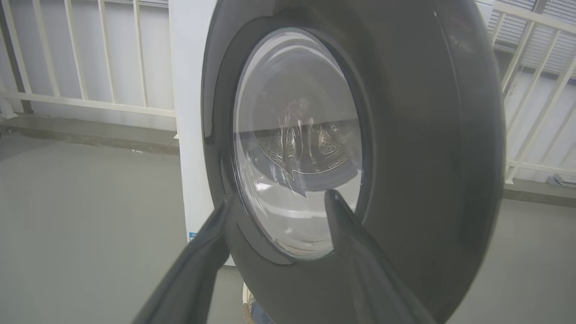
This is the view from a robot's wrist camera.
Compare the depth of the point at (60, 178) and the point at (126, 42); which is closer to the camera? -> point at (60, 178)
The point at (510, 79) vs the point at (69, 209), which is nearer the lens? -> point at (69, 209)
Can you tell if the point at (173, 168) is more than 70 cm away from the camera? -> Yes
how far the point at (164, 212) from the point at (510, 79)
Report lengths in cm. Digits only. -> 202
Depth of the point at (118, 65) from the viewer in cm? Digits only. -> 128
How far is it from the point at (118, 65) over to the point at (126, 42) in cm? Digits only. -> 15
